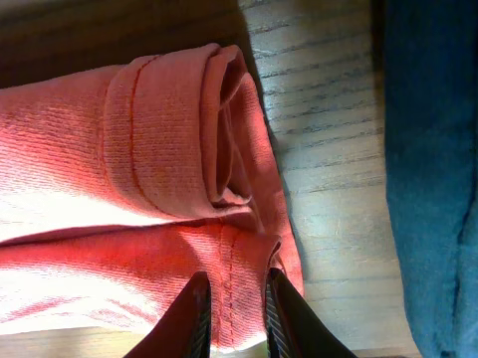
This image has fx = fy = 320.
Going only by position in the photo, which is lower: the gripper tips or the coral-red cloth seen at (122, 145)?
In the photo, the gripper tips appear lower than the coral-red cloth seen at (122, 145).
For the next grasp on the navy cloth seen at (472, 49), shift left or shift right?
Measured against the claw, the navy cloth seen at (472, 49) lies right.
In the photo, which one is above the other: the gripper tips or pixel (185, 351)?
The gripper tips appear above pixel (185, 351) in the photo.
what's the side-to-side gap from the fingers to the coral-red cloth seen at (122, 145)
The lateral shift required before the jaws line up with the coral-red cloth seen at (122, 145) is 2.0 cm to the left.
